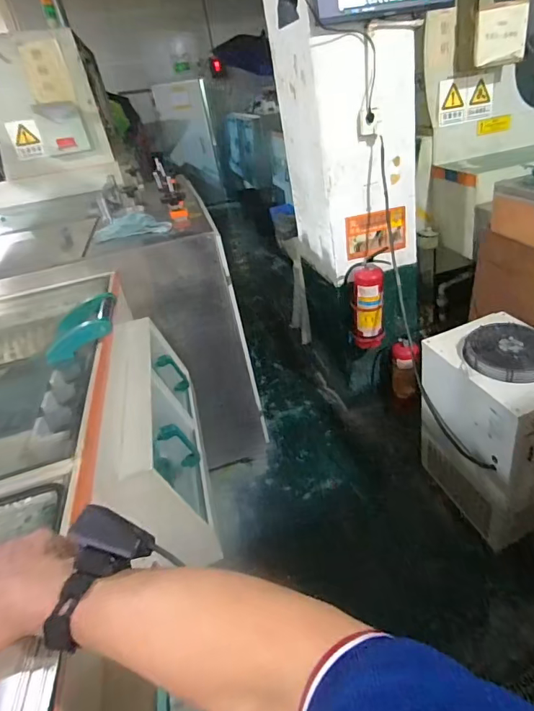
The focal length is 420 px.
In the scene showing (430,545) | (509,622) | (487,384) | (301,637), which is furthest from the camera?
(430,545)

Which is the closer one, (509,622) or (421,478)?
(509,622)

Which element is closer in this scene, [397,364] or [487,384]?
[487,384]

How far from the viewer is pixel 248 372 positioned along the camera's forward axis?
187.9 centimetres

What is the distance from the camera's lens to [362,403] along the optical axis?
2319mm

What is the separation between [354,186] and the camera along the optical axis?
1.710 m

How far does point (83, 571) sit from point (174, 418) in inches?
35.93

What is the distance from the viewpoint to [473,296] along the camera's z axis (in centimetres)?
187.8

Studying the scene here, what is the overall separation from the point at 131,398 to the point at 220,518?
1.073m

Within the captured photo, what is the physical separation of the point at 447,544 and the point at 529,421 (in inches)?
28.56

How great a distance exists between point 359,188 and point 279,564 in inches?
64.86

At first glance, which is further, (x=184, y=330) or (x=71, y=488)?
(x=184, y=330)

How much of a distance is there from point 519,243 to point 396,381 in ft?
3.014

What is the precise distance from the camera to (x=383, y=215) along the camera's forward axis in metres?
1.800

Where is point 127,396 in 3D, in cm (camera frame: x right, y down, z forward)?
(-35.2, 9.5, 114.7)

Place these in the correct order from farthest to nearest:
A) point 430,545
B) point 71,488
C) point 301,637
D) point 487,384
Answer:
point 430,545 > point 487,384 > point 71,488 > point 301,637

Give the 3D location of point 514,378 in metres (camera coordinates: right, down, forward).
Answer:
(0.779, 0.069, 1.261)

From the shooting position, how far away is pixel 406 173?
1.725 m

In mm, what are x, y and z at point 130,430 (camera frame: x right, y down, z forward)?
(-306, 163, 1029)

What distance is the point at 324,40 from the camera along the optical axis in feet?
4.520

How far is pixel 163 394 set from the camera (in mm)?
1286

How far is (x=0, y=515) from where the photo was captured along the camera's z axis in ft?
2.262

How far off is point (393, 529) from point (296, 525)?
0.428 meters
